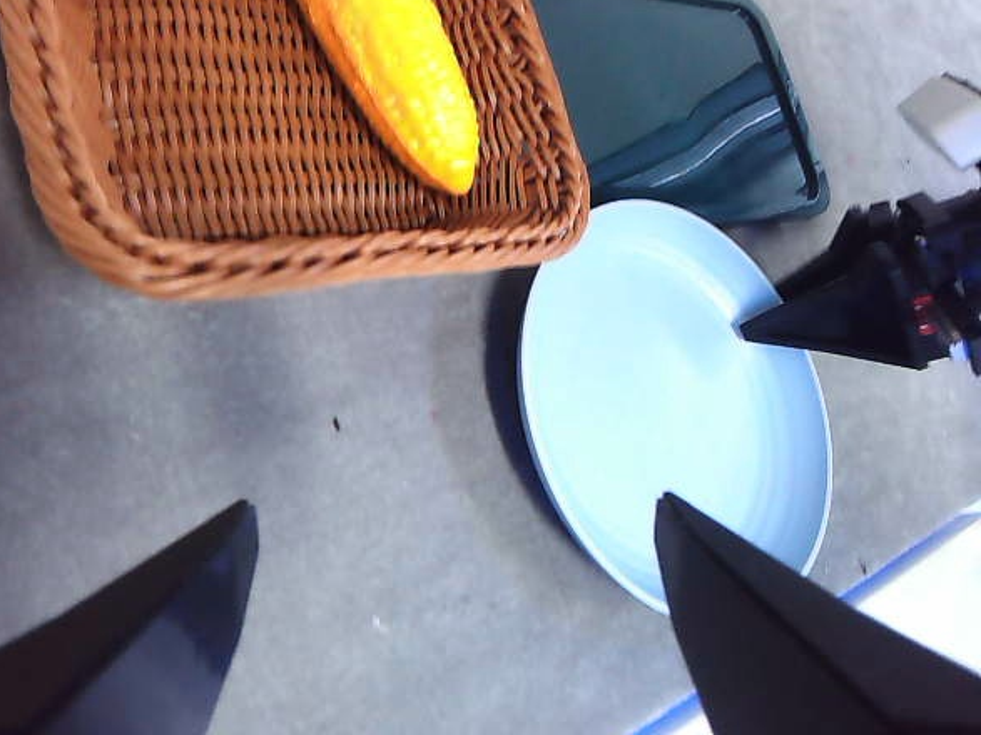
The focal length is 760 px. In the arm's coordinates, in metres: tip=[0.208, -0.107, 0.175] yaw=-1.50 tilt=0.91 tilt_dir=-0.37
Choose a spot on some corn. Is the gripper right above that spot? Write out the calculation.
Corn: at (378, 42)
Going straight down, the gripper lands at: (226, 609)
Error right in the image ≈ 0.017 m
Error up in the image ≈ 0.201 m
Image right, in the arm's axes = (cos(yaw), sin(yaw)) = (cos(-1.50), sin(-1.50)) = (0.071, -0.997)
Image up, in the arm's axes = (-sin(yaw), cos(yaw)) = (0.997, 0.071)
Move = error right · image right + error up · image up = 0.017 · (0.071, -0.997) + 0.201 · (0.997, 0.071) = (0.202, -0.003) m
New position = tip + move = (0.208, -0.107) + (0.202, -0.003) = (0.410, -0.110) m
Distance to move = √(0.202² + (-0.003)²) = 0.202 m
Lined up (within 0.02 m)? 0.202 ≥ 0.02, so no
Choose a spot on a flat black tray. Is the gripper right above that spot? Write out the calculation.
Flat black tray: at (662, 84)
Going straight down, the gripper lands at: (226, 609)
Error right in the image ≈ 0.219 m
Error up in the image ≈ 0.310 m
Image right, in the arm's axes = (cos(yaw), sin(yaw)) = (cos(-1.50), sin(-1.50)) = (0.071, -0.997)
Image up, in the arm's axes = (-sin(yaw), cos(yaw)) = (0.997, 0.071)
Move = error right · image right + error up · image up = 0.219 · (0.071, -0.997) + 0.310 · (0.997, 0.071) = (0.325, -0.196) m
New position = tip + move = (0.208, -0.107) + (0.325, -0.196) = (0.533, -0.303) m
Distance to move = √(0.325² + (-0.196)²) = 0.380 m
Lined up (within 0.02 m)? 0.380 ≥ 0.02, so no
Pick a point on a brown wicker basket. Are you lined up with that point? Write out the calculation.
Brown wicker basket: at (162, 251)
Going straight down, the gripper lands at: (226, 609)
Error right in the image ≈ -0.045 m
Error up in the image ≈ 0.084 m
Image right, in the arm's axes = (cos(yaw), sin(yaw)) = (cos(-1.50), sin(-1.50)) = (0.071, -0.997)
Image up, in the arm's axes = (-sin(yaw), cos(yaw)) = (0.997, 0.071)
Move = error right · image right + error up · image up = -0.045 · (0.071, -0.997) + 0.084 · (0.997, 0.071) = (0.081, 0.051) m
New position = tip + move = (0.208, -0.107) + (0.081, 0.051) = (0.289, -0.056) m
Distance to move = √(0.081² + 0.051²) = 0.096 m
Lined up (within 0.02 m)? 0.096 ≥ 0.02, so no
